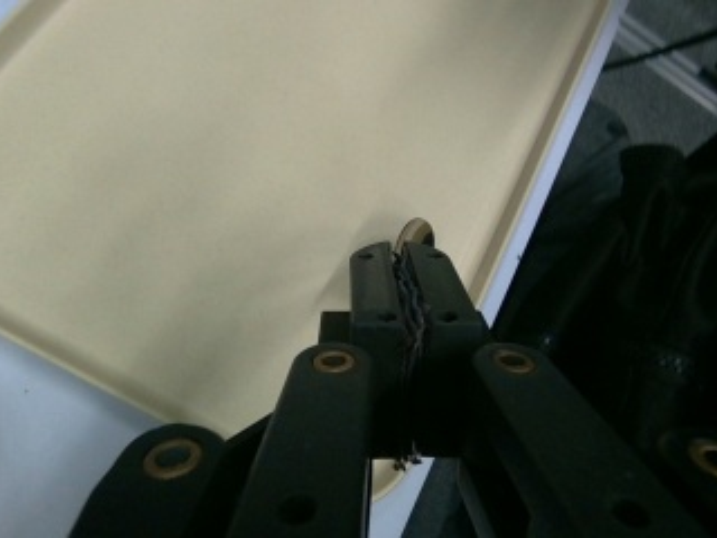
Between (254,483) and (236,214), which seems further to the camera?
(236,214)

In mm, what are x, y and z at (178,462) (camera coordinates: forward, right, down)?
(57, -21, 23)

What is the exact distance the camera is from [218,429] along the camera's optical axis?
0.215 m

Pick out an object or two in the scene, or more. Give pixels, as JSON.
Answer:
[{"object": "spoon", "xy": [417, 229]}]

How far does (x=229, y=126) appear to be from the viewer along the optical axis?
0.822 ft

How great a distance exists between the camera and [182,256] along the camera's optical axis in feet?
0.752

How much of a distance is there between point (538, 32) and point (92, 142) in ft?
0.904

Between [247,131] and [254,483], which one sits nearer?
[254,483]

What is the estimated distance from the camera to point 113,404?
207 millimetres

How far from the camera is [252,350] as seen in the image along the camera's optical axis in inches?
8.93

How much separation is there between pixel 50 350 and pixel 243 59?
17.4 centimetres

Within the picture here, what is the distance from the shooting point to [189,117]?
0.247 m

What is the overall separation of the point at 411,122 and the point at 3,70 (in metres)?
0.207

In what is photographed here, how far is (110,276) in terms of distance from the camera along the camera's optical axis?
0.219m

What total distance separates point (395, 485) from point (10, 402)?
0.560 ft

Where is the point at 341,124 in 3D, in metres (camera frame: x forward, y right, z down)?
(0.267, -0.009, -0.079)

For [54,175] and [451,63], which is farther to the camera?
[451,63]

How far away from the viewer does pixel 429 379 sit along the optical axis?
0.081 metres
